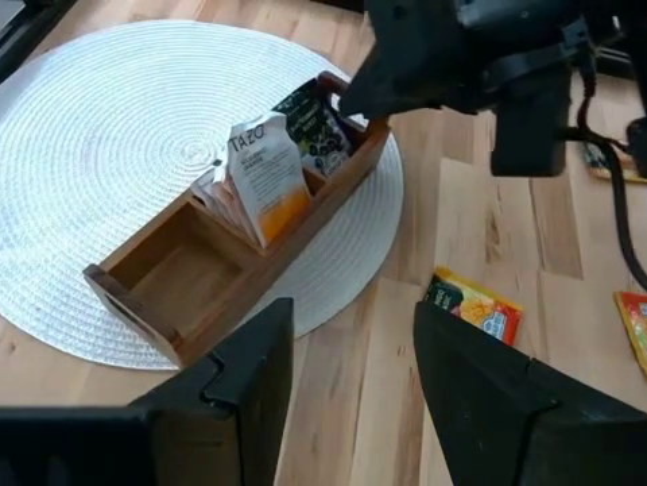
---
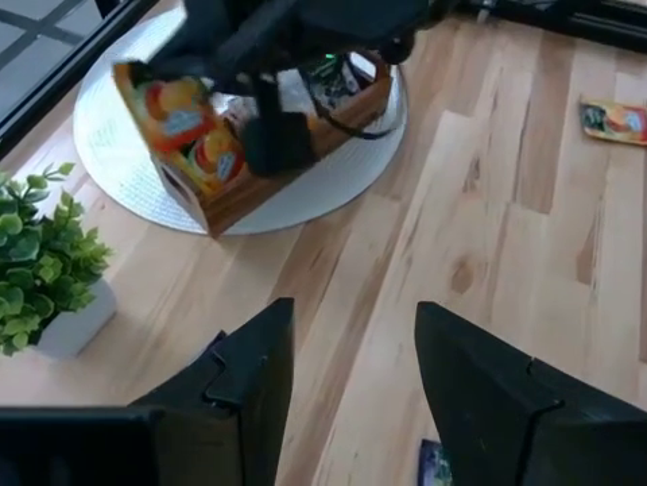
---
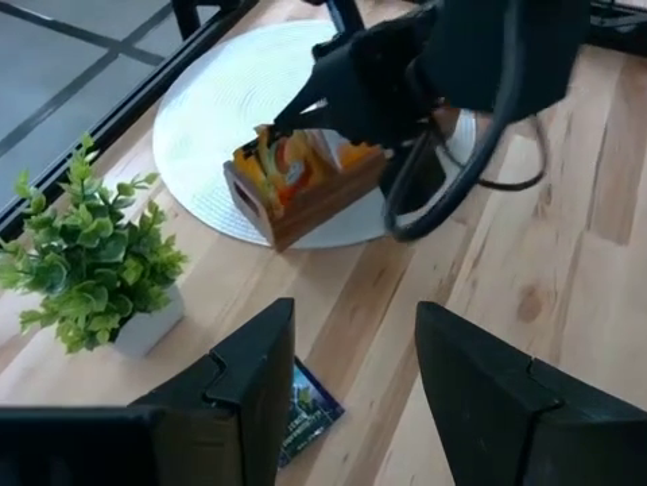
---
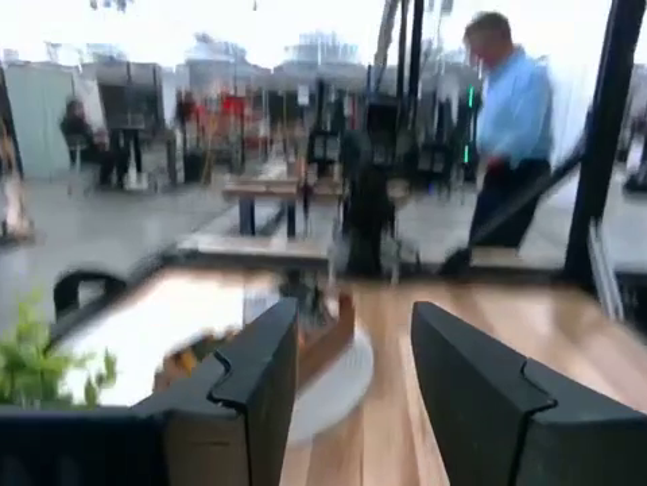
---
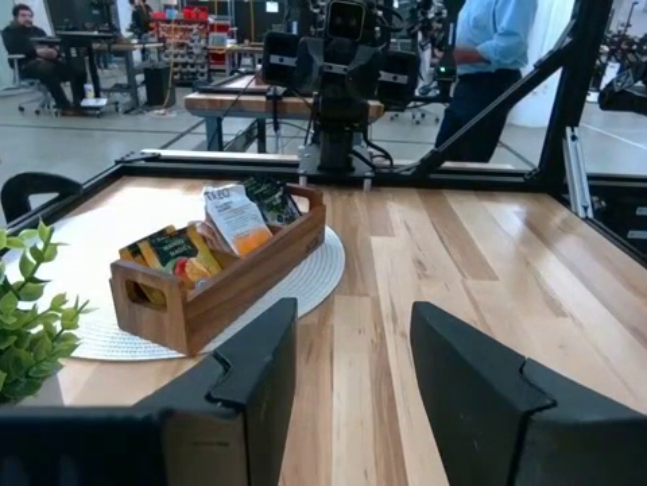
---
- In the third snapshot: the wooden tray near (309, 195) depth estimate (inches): 15.6
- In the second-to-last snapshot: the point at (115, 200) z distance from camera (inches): 195.9
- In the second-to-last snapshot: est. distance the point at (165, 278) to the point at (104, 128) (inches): 174.2
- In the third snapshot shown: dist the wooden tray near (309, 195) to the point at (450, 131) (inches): 7.7
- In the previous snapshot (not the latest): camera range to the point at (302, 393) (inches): 17.5
